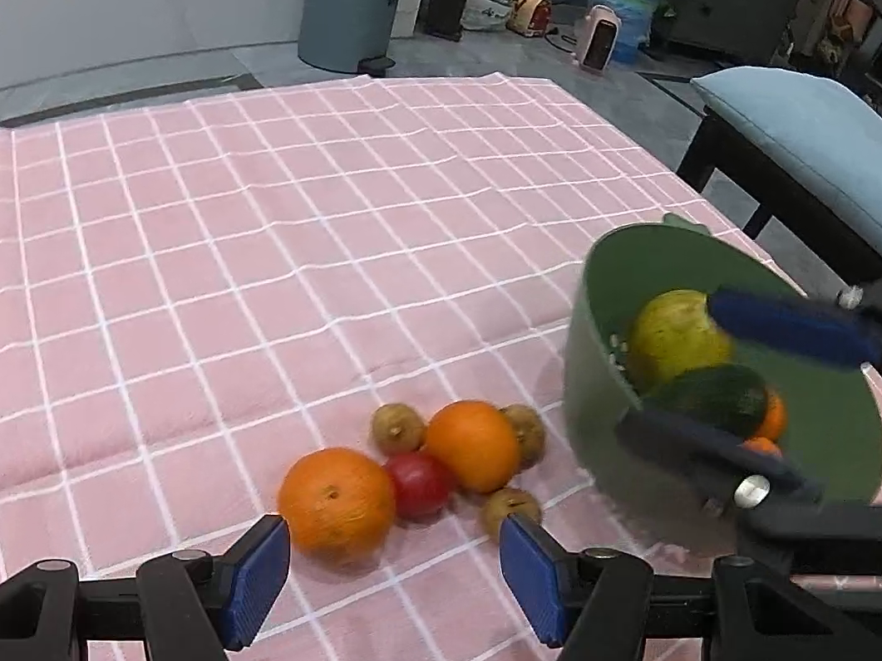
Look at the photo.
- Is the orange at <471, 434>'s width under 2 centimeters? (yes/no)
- No
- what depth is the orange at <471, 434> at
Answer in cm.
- 25.8 centimeters
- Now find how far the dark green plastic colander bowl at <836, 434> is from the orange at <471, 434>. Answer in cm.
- 22.1 centimeters
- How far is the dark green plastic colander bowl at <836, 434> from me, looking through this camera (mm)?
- 285 millimeters
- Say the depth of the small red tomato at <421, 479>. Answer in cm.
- 25.8 centimeters
